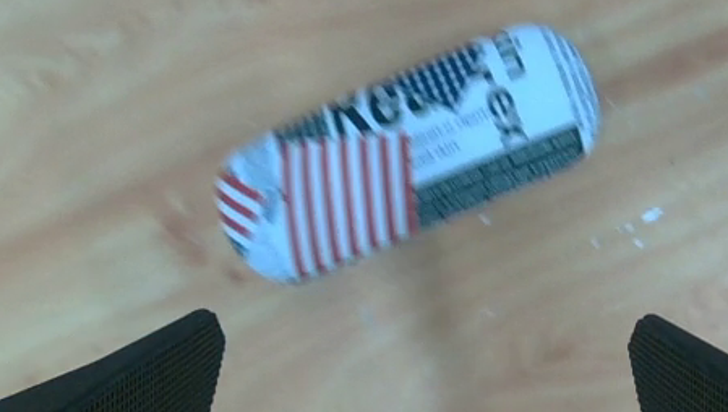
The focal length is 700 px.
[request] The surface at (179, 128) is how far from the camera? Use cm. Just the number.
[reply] 33
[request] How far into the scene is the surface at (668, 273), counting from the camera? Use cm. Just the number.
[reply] 28
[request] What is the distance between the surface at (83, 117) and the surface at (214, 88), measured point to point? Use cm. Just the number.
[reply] 7
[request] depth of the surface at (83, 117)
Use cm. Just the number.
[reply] 34
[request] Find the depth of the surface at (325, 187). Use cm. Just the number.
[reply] 28
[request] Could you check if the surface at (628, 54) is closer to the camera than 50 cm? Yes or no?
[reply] Yes
